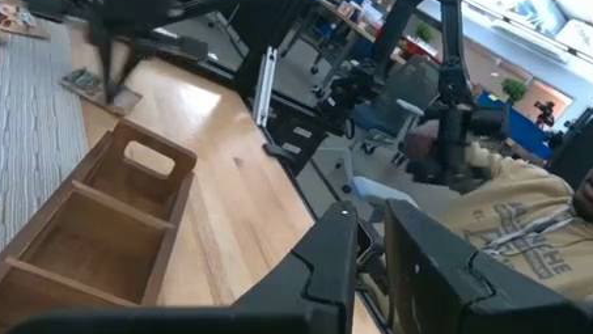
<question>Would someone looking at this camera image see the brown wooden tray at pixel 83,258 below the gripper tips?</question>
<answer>Yes.</answer>
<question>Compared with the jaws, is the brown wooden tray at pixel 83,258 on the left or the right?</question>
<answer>It's left for the brown wooden tray at pixel 83,258.</answer>
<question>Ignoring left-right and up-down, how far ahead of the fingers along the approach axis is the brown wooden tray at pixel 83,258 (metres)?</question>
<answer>I'd say 0.139 metres.</answer>
